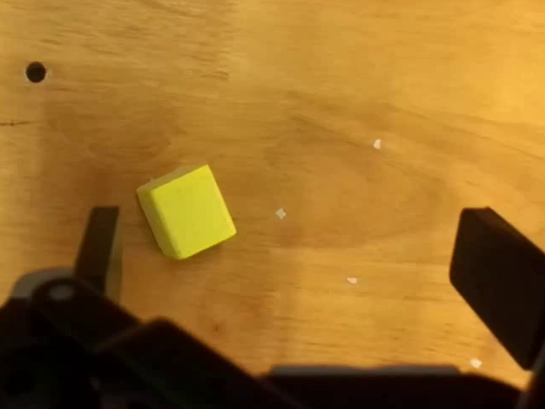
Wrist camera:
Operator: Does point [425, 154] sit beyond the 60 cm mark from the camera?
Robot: No.
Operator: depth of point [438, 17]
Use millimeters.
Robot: 326 mm.
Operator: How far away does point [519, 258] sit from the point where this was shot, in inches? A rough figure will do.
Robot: 6 in.
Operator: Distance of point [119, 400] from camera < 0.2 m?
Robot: Yes.
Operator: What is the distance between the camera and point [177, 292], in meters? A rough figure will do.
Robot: 0.31 m.
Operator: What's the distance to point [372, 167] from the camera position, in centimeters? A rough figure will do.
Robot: 33 cm.
